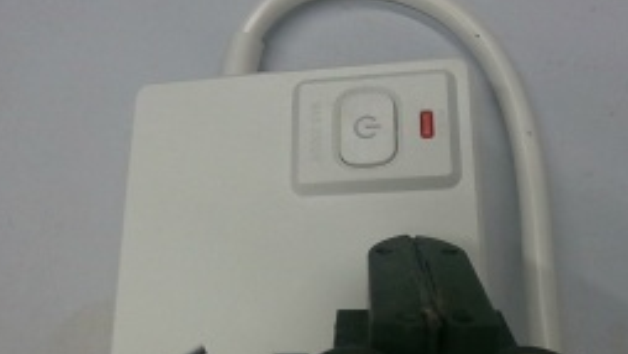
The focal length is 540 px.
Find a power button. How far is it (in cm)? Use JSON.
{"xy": [364, 107], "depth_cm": 12.6}
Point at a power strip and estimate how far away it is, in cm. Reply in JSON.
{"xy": [295, 167], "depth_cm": 12.6}
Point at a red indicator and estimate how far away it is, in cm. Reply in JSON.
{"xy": [426, 112], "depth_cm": 12.3}
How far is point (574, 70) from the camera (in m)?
0.148
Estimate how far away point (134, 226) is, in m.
0.132
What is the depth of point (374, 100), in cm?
12.6
